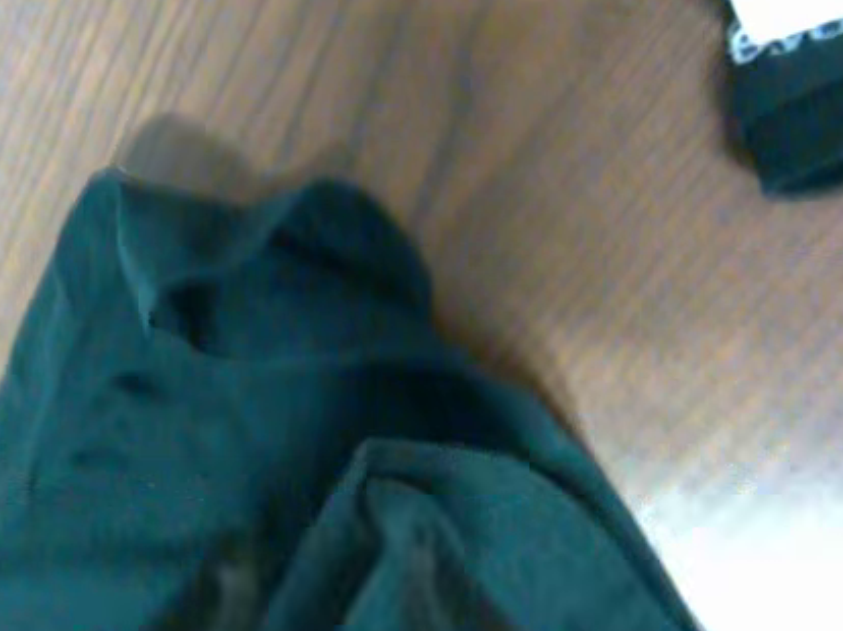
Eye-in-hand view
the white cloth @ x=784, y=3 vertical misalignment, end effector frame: Up 77 millimeters
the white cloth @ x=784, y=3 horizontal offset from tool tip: Right 85 millimeters
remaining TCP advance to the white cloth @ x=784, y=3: 67 millimeters
